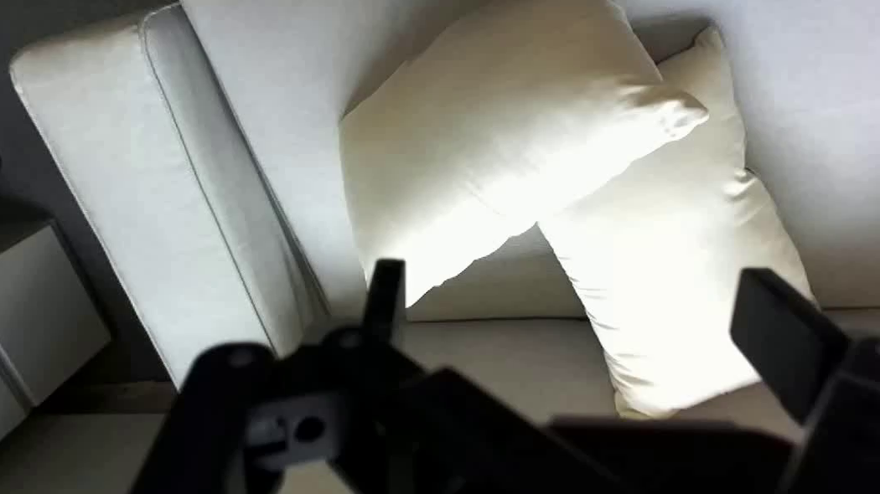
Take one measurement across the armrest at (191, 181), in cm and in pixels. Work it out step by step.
Actual span ≈ 27.6 cm
Edge pixels: (92, 228), (250, 155)
Apparent span = √((250 - 92)² + (228 - 155)²) = 174 px
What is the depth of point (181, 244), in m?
0.931
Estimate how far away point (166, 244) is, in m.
0.938
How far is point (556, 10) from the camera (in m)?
0.576
